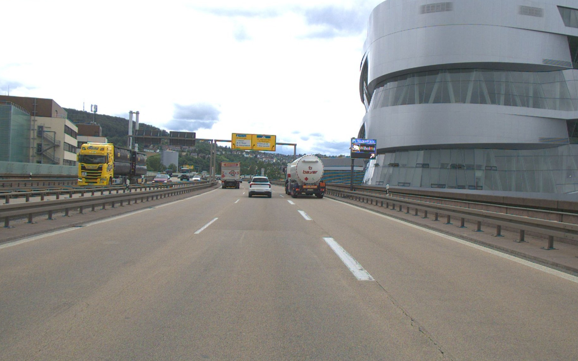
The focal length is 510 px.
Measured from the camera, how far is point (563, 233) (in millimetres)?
10448

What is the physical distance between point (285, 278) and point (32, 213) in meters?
10.1

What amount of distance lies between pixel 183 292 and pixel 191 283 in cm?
59

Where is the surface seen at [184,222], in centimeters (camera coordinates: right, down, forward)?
(-352, 137, 1736)

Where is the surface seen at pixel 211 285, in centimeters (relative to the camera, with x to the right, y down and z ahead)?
(-111, 144, 739)

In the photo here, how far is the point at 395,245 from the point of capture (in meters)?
12.2

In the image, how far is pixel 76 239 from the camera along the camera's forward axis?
12.3 m

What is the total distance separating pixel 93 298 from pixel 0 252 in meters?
4.76

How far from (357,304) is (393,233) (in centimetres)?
864

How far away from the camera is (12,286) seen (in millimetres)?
7141

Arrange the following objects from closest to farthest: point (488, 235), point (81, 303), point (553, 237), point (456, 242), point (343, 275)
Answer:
point (81, 303)
point (343, 275)
point (553, 237)
point (456, 242)
point (488, 235)

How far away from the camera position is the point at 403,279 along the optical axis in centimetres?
792

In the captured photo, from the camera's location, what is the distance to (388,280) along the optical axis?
787 centimetres

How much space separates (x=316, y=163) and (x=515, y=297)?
1322 inches

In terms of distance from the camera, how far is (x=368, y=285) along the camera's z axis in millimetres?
7582

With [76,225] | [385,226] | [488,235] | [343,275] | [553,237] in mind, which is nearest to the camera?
[343,275]

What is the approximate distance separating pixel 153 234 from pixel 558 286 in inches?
381

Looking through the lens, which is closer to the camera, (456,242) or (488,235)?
(456,242)

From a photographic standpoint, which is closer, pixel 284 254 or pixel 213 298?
pixel 213 298

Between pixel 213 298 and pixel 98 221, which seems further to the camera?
pixel 98 221

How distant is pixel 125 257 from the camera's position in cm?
975

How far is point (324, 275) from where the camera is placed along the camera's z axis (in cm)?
824

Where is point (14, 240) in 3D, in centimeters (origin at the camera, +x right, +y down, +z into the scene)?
(-640, 133, 1204)
